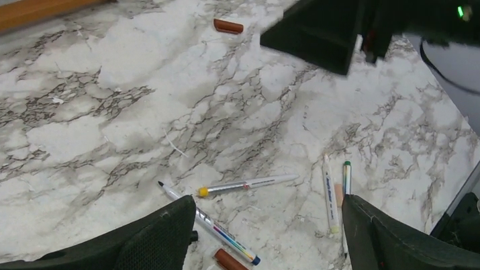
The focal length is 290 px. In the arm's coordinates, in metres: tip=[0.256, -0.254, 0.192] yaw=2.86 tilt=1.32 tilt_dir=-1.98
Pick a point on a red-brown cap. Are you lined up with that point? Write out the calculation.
Red-brown cap: pixel (232, 265)
Spot straight below the gripper: (196, 247)
Offset right in the picture ≈ 0.036 m
Offset up in the picture ≈ -0.018 m
Picture right, in the arm's axes = (cos(yaw), sin(yaw)) = (cos(2.86), sin(2.86)) = (-0.961, 0.278)
Picture up, in the arm's axes = (-sin(yaw), cos(yaw)) = (-0.278, -0.961)
Move = offset right × picture right + offset up × picture up = 0.036 × (-0.961, 0.278) + (-0.018) × (-0.278, -0.961) = (-0.030, 0.027) m
New position = tip + move = (0.256, -0.254) + (-0.030, 0.027) = (0.226, -0.227) m
Length of the move = √((-0.030)² + 0.027²) = 0.040 m
Lined up (within 0.02 m)? 0.040 ≥ 0.02, so no
